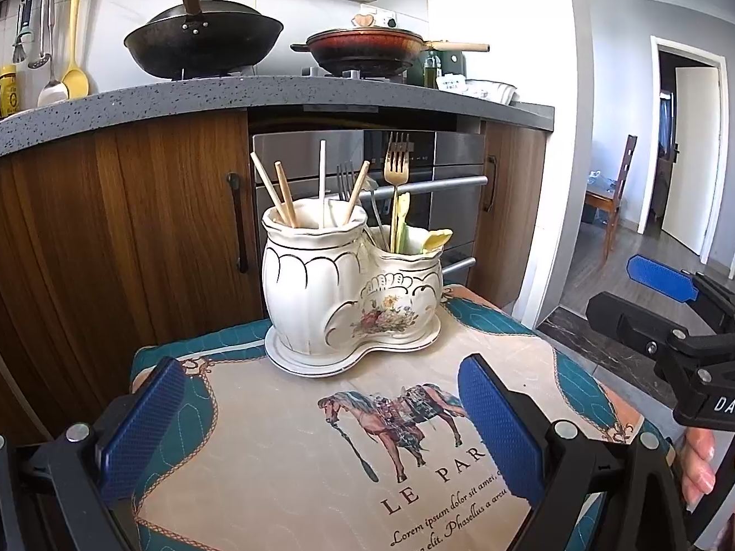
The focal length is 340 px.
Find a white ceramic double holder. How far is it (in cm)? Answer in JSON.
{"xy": [342, 299], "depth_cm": 26.5}
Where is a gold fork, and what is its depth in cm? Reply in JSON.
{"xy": [401, 156], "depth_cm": 35.5}
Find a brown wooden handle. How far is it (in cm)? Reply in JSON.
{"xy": [428, 44], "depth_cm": 77.6}
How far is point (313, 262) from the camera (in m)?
0.253
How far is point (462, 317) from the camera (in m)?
0.391
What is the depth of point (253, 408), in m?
0.277
